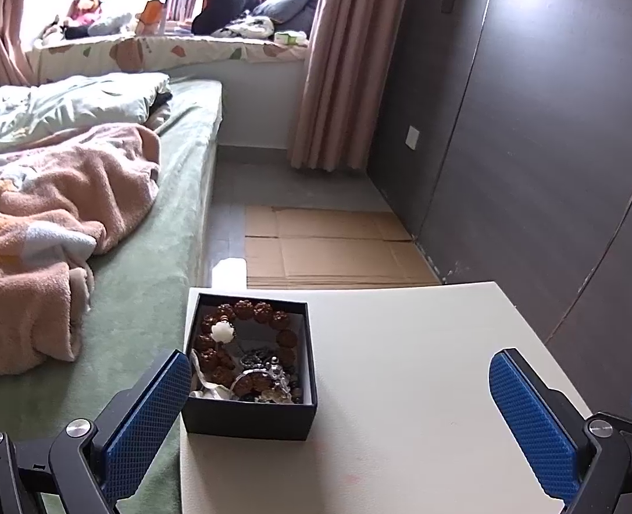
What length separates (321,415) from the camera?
0.994 ft

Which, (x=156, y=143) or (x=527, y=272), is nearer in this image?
(x=156, y=143)

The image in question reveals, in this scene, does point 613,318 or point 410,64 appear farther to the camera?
point 410,64

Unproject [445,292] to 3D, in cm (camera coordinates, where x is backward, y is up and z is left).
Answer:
(-47.4, -5.0, -18.0)

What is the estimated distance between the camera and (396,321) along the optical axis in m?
0.419

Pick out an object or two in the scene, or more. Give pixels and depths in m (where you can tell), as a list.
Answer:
- small black box (251, 421): 0.252 m
- bed (143, 261): 0.430 m
- cream table (422, 453): 0.278 m
- brown bead bracelet (248, 310)

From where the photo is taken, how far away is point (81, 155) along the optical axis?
457 millimetres

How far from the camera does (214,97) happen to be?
1.214 m

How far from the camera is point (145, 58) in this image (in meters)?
1.386

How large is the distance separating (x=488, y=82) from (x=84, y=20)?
2385mm

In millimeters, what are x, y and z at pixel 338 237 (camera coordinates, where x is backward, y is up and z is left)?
(-1399, 77, -89)

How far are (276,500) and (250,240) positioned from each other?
3.645 feet

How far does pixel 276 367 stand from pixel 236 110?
164.4cm

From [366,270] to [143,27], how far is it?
1604 mm

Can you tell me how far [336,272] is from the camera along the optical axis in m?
1.216

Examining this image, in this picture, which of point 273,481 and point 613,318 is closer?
point 273,481

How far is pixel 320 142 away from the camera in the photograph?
1.716m

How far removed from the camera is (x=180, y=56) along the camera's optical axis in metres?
1.430
